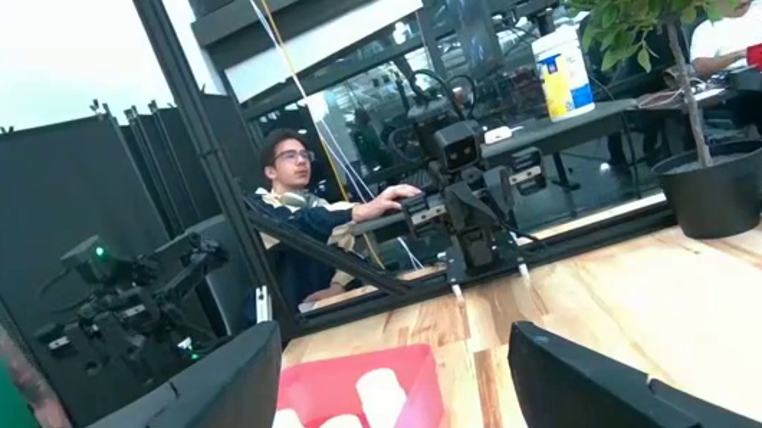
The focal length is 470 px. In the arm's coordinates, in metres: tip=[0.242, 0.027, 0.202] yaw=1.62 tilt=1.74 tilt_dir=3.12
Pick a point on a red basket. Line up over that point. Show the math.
Red basket: at (315, 382)
Where the gripper would land: below the image
Offset right in the image ≈ -0.121 m
Offset up in the image ≈ 0.388 m
Image right, in the arm's axes = (cos(yaw), sin(yaw)) = (cos(1.62), sin(1.62)) = (-0.049, 0.999)
Image up, in the arm's axes = (-sin(yaw), cos(yaw)) = (-0.999, -0.049)
Move = offset right × image right + offset up × image up = -0.121 × (-0.049, 0.999) + 0.388 × (-0.999, -0.049) = (-0.382, -0.140) m
New position = tip + move = (0.242, 0.027) + (-0.382, -0.140) = (-0.140, -0.113) m
Length of the move = √((-0.382)² + (-0.140)²) = 0.407 m
Lined up already (within 0.02 m)? 0.407 ≥ 0.02, so no
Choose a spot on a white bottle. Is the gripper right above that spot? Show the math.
White bottle: at (380, 389)
Where the gripper would land: below the image
Offset right in the image ≈ -0.043 m
Offset up in the image ≈ 0.282 m
Image right, in the arm's axes = (cos(yaw), sin(yaw)) = (cos(1.62), sin(1.62)) = (-0.049, 0.999)
Image up, in the arm's axes = (-sin(yaw), cos(yaw)) = (-0.999, -0.049)
Move = offset right × image right + offset up × image up = -0.043 × (-0.049, 0.999) + 0.282 × (-0.999, -0.049) = (-0.280, -0.057) m
New position = tip + move = (0.242, 0.027) + (-0.280, -0.057) = (-0.038, -0.030) m
Length of the move = √((-0.280)² + (-0.057)²) = 0.286 m
Lined up (within 0.02 m)? 0.286 ≥ 0.02, so no
